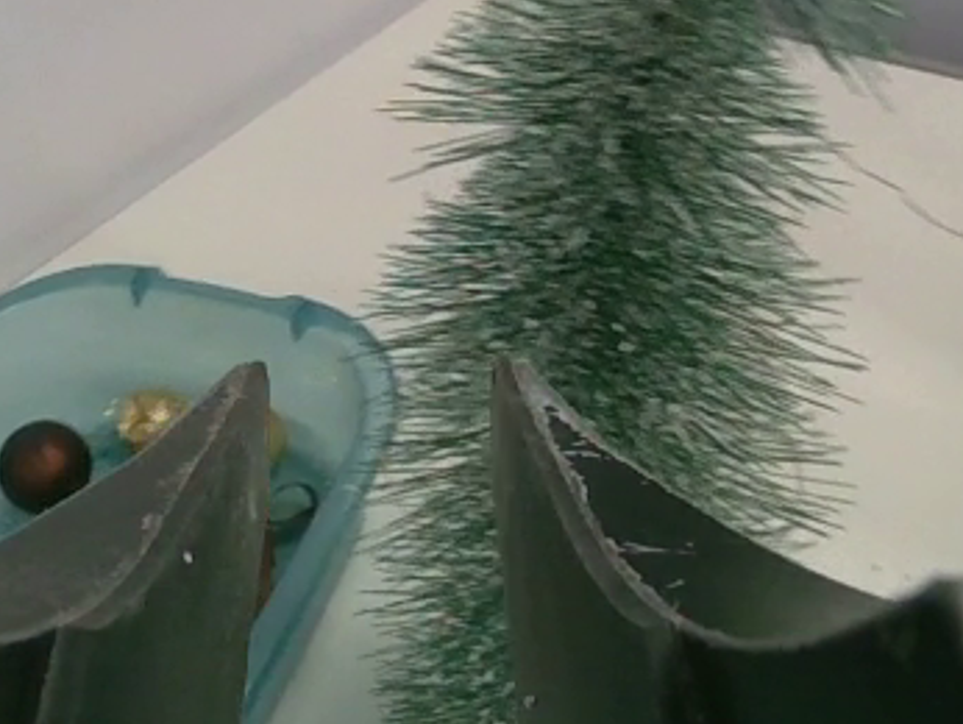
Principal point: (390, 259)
In the camera frame (x forward, y left, z up), what are the coordinates of the dark brown ball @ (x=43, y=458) if the origin is placed at the point where the gripper's fingertips meet? Use cm. [39.1, 17.1, -8.1]
How is the tree positioned relative to the gripper's fingertips? Answer with x, y, z in cm, where the camera axes are x forward, y left, z up. [8.3, -5.5, 4.3]
